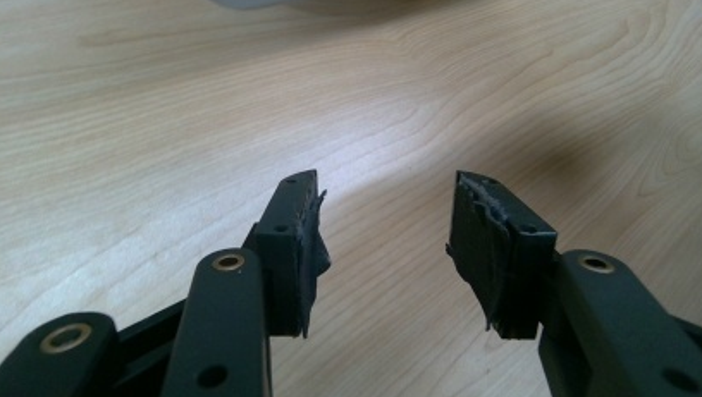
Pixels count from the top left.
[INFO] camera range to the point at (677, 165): 12.2 in
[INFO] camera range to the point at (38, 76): 6.2 in
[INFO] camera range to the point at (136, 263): 5.8 in
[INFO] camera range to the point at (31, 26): 6.4 in
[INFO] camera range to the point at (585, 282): 2.6 in
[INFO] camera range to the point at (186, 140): 6.7 in
